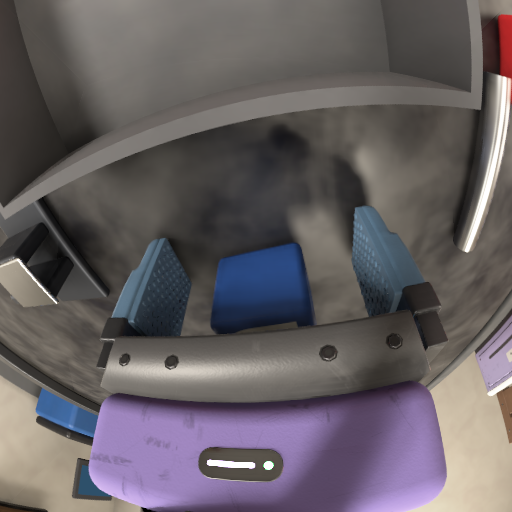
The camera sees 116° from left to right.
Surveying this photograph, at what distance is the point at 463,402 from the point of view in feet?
5.867

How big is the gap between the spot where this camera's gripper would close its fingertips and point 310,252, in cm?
2.7

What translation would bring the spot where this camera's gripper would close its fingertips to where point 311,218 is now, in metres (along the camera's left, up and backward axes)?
(-0.024, 0.015, 0.010)

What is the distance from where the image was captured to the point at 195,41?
6.4cm

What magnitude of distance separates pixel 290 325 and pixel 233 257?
50 millimetres

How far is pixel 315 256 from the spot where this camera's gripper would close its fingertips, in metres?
0.031

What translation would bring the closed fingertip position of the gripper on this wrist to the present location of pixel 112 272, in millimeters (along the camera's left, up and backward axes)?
(100, -14, -20)

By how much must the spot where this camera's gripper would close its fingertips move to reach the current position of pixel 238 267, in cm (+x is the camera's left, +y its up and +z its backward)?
(1.3, -0.9, 0.4)

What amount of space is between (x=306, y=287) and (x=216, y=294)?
0.043m

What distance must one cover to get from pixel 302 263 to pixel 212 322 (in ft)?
0.164

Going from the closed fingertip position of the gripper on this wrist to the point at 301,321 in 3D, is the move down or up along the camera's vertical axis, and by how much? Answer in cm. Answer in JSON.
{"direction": "down", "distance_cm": 3.0}

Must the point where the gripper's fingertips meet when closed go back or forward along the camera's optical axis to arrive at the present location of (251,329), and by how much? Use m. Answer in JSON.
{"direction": "back", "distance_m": 0.026}

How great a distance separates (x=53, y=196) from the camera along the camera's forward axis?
0.357 feet

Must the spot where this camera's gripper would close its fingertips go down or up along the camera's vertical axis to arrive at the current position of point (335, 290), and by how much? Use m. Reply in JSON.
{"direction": "down", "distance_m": 0.026}

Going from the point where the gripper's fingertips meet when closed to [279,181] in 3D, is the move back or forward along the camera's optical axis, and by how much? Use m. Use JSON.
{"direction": "back", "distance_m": 0.023}

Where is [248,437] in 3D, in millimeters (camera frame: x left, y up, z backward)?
(2, -40, -46)

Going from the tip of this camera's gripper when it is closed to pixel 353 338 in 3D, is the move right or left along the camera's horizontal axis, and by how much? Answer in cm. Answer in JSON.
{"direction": "right", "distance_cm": 2.1}

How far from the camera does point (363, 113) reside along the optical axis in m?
0.085

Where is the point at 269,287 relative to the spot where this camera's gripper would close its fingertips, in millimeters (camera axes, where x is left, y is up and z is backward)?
(-2, -17, 19)

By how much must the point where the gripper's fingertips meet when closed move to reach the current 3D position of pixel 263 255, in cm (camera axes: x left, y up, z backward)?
(0.0, -0.3, 0.3)
